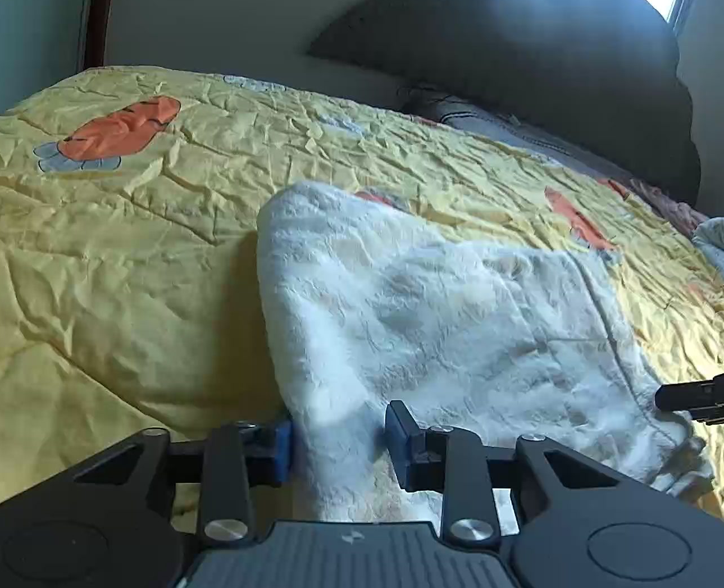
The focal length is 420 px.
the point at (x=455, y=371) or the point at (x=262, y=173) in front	the point at (x=455, y=371)
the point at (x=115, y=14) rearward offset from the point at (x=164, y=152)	0.665 m
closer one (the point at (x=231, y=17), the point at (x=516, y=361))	the point at (x=516, y=361)
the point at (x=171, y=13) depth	1.048 m
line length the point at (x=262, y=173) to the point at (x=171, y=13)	1.200 m
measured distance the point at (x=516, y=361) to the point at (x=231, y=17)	1.385 m
